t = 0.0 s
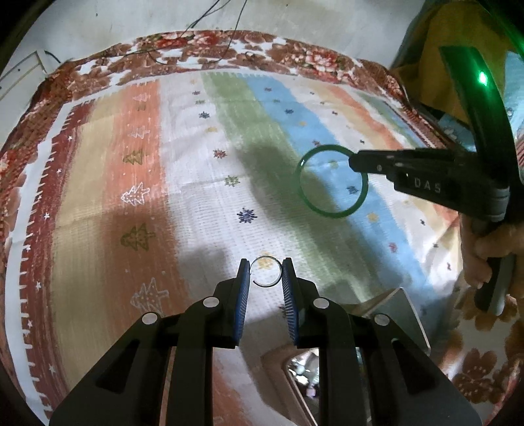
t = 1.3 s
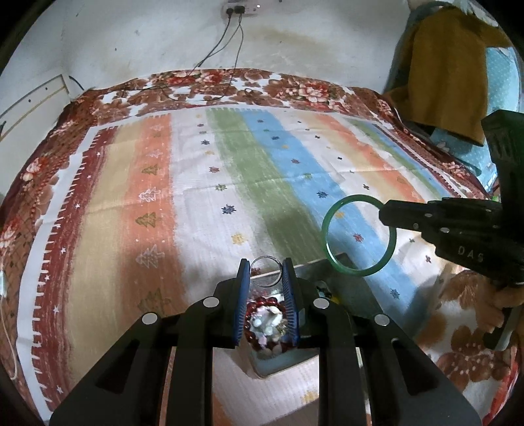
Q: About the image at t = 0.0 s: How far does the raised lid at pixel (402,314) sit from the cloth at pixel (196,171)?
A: Around 0.309 meters.
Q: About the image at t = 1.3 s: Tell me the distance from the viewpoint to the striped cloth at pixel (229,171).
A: Around 0.397 meters.
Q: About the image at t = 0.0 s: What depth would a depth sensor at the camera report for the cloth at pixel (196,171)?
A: Around 0.263 meters.
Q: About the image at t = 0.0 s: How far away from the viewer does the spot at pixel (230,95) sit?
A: Around 0.401 meters.
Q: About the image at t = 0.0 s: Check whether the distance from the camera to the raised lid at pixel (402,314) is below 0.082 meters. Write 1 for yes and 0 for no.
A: 0
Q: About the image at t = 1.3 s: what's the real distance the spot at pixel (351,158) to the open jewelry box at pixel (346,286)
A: Around 0.427 meters.
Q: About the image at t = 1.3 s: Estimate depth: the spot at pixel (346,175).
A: Around 0.460 meters.
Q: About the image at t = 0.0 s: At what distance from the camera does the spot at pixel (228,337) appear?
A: Around 0.063 meters.
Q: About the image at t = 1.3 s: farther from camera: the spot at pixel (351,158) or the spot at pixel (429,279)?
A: The spot at pixel (351,158).
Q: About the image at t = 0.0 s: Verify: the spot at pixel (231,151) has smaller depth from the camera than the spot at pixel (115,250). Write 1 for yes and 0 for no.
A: 0
